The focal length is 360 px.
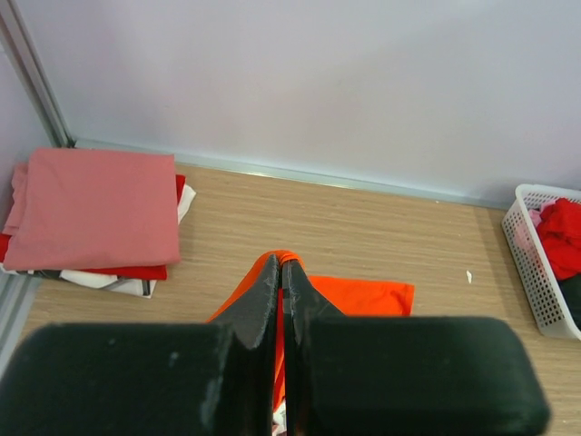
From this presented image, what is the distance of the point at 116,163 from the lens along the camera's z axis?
0.595 meters

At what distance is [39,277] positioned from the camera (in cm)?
56.0

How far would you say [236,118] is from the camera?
0.678 meters

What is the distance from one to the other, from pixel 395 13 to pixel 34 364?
0.596m

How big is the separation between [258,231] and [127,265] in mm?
245

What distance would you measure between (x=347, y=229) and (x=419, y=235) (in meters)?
0.169

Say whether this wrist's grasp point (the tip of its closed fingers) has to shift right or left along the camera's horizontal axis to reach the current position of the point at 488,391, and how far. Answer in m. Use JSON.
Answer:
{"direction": "right", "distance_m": 0.020}

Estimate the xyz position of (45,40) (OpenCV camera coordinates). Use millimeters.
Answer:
(-381, -278, 547)

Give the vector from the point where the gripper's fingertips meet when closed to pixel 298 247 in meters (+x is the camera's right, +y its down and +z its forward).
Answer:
(0.017, 0.035, 0.546)

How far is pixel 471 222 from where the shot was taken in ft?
2.741

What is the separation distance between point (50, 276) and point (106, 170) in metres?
0.188

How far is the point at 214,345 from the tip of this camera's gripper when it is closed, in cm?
11.7

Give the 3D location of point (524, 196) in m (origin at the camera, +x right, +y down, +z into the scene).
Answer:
(0.516, -0.052, 0.782)

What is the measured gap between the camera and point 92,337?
33 millimetres

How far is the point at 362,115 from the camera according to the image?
66.9 cm

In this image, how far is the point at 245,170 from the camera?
0.766 m

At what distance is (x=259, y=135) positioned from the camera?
0.716 m

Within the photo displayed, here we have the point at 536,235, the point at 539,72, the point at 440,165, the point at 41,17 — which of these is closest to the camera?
the point at 41,17

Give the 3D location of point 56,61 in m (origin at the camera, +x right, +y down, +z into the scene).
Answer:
(-0.384, -0.259, 0.576)

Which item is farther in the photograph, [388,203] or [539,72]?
[388,203]

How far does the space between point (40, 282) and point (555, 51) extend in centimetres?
89.2

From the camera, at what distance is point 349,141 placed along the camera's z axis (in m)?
0.727

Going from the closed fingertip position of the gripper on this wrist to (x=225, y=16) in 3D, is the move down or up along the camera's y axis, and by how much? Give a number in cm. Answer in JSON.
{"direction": "up", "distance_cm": 31.4}

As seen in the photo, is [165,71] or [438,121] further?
[438,121]

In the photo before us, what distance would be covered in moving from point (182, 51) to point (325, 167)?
0.374 meters

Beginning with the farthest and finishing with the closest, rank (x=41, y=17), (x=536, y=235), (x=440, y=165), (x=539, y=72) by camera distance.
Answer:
1. (x=440, y=165)
2. (x=536, y=235)
3. (x=539, y=72)
4. (x=41, y=17)

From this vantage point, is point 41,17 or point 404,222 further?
point 404,222
